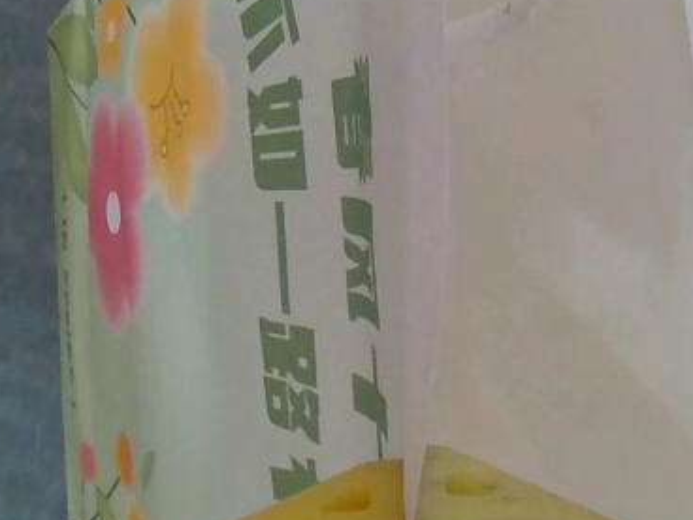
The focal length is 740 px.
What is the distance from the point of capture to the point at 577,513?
0.072 m

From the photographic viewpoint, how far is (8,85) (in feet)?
1.114

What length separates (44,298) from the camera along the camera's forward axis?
33.9 centimetres

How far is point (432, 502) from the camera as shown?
7.7 cm

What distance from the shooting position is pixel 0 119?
0.339 m

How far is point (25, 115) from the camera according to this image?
34.0 cm

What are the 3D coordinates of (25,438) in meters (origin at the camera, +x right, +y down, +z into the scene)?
(-0.138, 0.076, 0.337)

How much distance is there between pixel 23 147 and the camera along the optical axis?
340 mm

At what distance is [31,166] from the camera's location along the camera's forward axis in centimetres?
34.0

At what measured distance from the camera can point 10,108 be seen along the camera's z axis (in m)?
0.339

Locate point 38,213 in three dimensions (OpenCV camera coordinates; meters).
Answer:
(-0.136, -0.021, 0.340)
